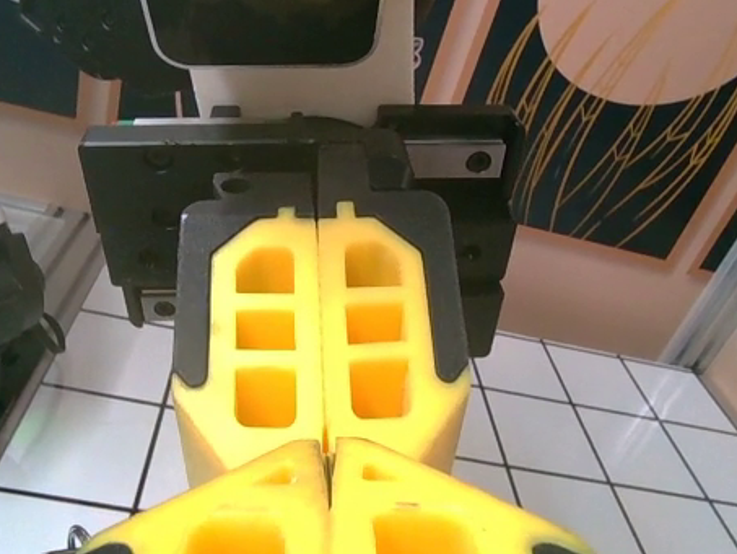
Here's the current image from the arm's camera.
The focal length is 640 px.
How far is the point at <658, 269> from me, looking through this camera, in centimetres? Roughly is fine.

81

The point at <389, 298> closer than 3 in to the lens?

No.

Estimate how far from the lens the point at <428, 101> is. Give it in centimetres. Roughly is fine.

67

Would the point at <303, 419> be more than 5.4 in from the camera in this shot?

No.

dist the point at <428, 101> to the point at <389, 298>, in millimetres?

591

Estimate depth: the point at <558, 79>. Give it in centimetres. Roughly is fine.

68

